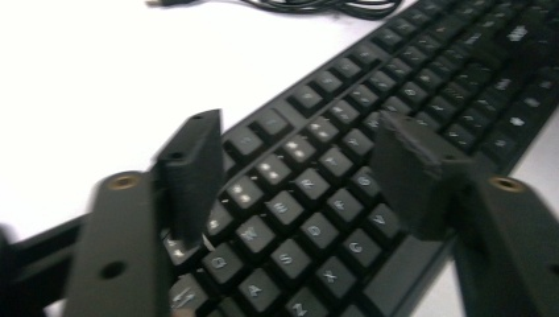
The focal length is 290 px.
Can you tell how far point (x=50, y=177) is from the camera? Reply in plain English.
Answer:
That's 6.2 in.
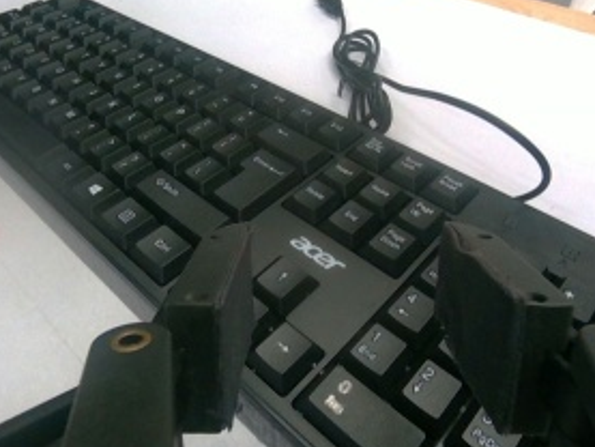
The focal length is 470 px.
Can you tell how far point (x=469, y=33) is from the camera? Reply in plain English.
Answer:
That's 13.5 in.
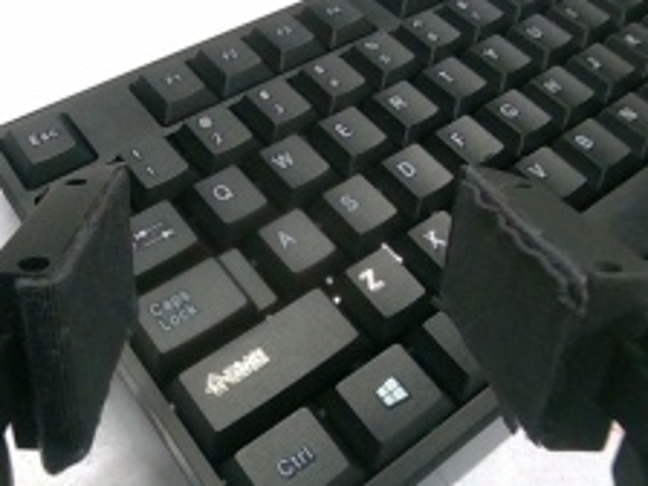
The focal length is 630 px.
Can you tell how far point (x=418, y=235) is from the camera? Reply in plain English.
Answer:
That's 5.7 in.
